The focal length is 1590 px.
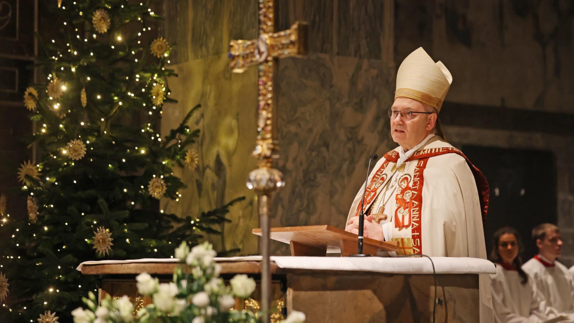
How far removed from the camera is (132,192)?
36.8ft

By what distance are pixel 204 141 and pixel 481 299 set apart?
7560 millimetres

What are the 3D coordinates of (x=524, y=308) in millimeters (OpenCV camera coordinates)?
(2376, 1470, 15945)

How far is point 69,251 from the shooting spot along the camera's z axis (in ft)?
36.2

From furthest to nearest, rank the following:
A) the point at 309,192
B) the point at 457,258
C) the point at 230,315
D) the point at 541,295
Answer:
1. the point at 541,295
2. the point at 309,192
3. the point at 457,258
4. the point at 230,315

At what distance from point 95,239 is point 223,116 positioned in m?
3.66

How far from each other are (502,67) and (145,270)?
11256mm

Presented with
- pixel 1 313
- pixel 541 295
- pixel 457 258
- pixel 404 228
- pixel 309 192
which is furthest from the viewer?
pixel 541 295

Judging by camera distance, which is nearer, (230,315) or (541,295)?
(230,315)

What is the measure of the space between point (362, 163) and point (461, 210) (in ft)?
20.3

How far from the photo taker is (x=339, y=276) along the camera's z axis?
19.9 ft

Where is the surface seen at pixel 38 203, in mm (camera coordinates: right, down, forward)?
(-1805, 306, 11570)

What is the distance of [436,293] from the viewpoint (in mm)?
6695

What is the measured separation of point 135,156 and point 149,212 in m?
0.60

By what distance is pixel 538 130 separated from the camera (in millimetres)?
17844

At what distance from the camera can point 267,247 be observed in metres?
5.01

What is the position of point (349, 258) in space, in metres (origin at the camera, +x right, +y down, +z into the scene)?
(0.24, 0.37, 6.08)

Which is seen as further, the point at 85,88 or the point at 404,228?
the point at 85,88

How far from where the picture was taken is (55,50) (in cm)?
1173

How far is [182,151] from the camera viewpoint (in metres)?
11.9

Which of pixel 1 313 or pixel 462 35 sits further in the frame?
pixel 462 35

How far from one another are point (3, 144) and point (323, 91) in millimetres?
2822

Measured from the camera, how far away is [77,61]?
447 inches
